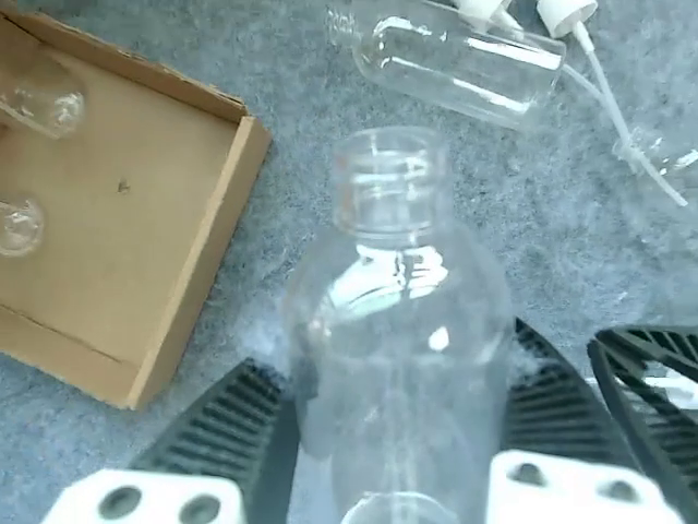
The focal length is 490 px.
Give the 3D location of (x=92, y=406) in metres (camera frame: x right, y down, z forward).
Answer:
(-0.148, 0.084, 0.286)

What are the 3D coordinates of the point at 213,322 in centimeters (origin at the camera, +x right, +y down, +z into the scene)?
(-7.6, 3.5, 27.7)

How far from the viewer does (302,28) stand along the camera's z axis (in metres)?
0.266

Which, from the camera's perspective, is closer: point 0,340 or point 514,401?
point 514,401

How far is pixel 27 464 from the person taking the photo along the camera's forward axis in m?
0.291

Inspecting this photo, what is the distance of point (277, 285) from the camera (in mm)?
272

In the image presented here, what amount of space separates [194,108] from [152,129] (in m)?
0.027

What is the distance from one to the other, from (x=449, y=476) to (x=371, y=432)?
0.72 inches

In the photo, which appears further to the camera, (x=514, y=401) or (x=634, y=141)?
(x=634, y=141)

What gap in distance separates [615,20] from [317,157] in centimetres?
16.5

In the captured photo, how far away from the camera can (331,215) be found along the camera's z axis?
0.885 feet

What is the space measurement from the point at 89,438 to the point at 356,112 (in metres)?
0.240

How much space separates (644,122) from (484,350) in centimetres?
21.0

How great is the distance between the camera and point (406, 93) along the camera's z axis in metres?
0.261

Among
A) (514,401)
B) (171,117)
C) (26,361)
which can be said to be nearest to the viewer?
(514,401)

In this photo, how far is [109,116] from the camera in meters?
0.279

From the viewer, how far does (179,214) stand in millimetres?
276

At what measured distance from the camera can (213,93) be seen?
0.766 feet

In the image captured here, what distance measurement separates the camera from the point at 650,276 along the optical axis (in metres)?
0.249

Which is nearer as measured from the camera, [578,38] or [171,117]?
[578,38]

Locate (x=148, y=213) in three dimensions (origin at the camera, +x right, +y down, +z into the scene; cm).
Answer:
(-11.3, -2.7, 27.8)

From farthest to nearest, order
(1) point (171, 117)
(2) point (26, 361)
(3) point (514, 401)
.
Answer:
(1) point (171, 117), (2) point (26, 361), (3) point (514, 401)

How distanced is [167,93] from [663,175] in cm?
26.2
